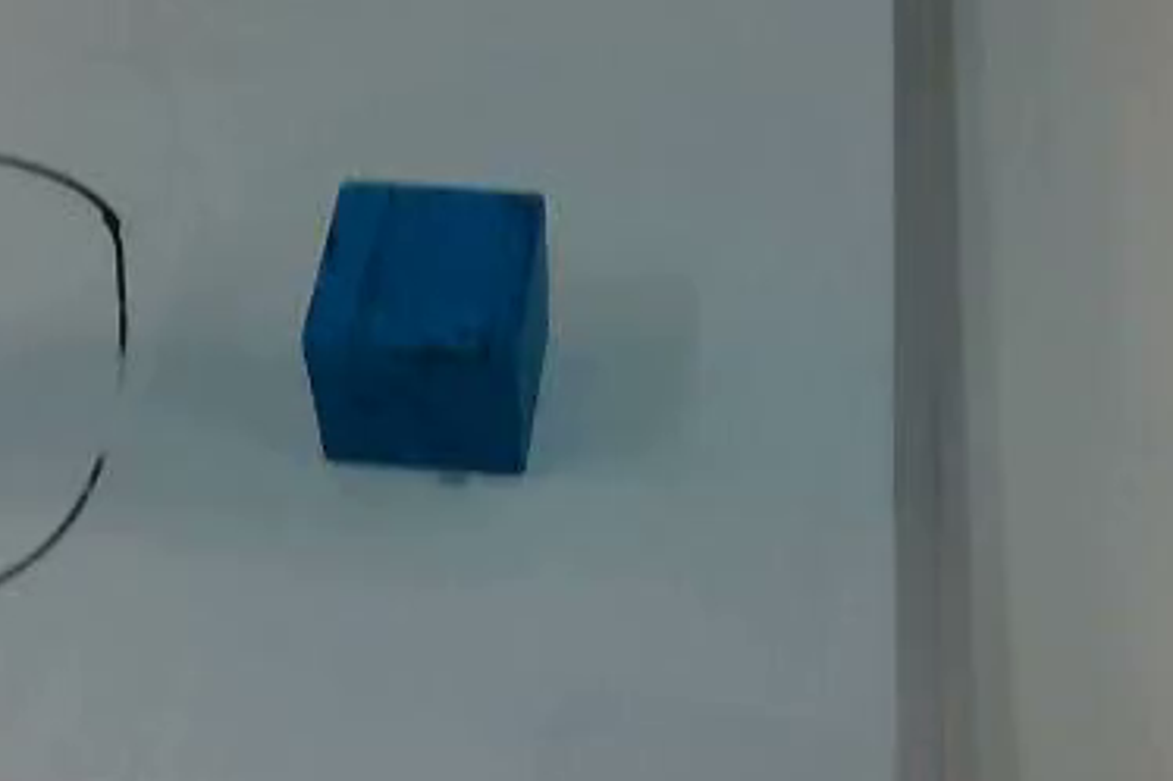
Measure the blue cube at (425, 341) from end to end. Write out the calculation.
Physical size ≈ 6.4 cm
Endpoints: (417, 465), (436, 189)
Size in the image = √((436 - 417)² + (465 - 189)²) = 277 px
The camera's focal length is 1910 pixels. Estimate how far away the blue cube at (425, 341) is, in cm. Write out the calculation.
Distance from the camera = focal length · physical size / size in the image = 1910 · 6.4 / 277 = 44.1 cm
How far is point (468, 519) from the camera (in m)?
0.444
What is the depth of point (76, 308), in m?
0.492
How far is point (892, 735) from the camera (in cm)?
40.4
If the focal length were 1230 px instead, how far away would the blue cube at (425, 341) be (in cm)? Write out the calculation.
Distance from the camera = focal length · physical size / size in the image = 1230 · 6.4 / 277 = 28.4 cm
